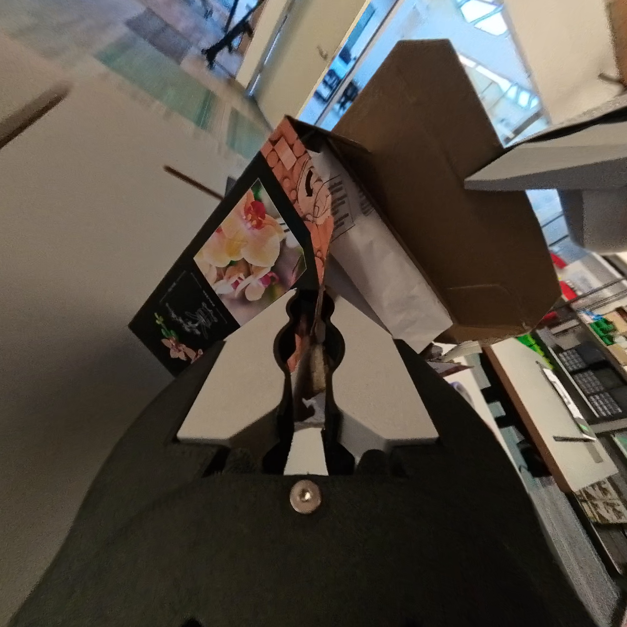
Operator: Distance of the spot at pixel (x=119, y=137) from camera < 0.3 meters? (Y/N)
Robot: N
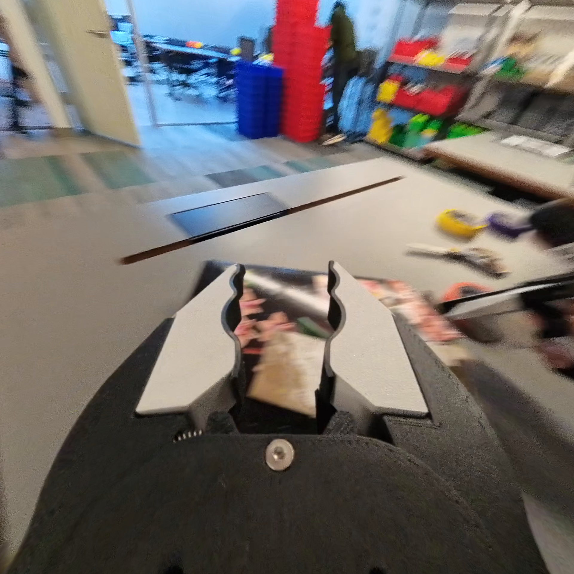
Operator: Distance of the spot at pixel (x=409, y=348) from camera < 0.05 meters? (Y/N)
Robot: N
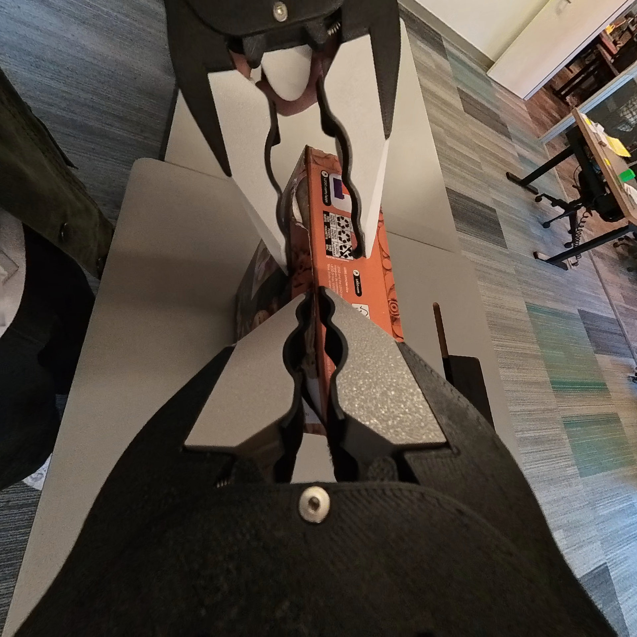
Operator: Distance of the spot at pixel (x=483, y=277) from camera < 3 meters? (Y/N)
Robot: Y
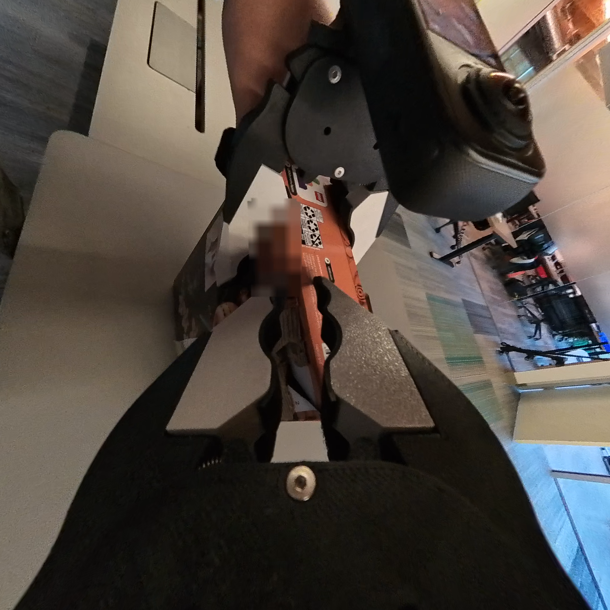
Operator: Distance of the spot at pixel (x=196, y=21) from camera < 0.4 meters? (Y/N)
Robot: N
